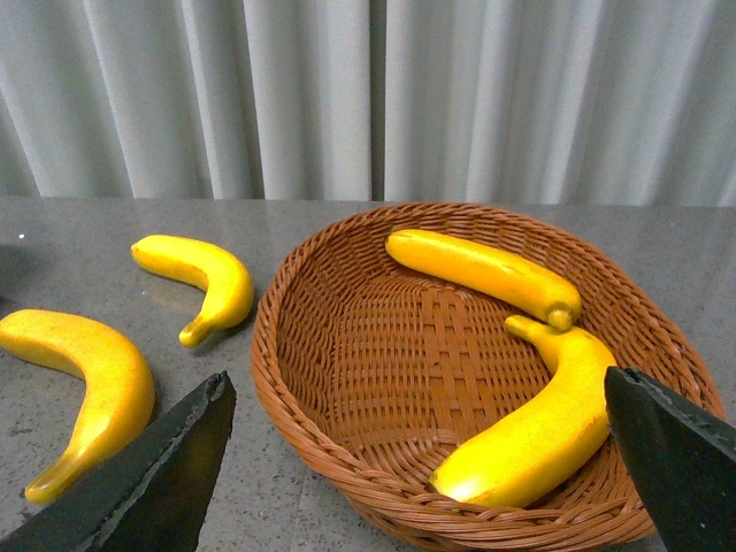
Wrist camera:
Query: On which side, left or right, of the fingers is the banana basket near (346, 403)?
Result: left
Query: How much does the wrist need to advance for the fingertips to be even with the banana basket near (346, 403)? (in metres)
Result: 0.139
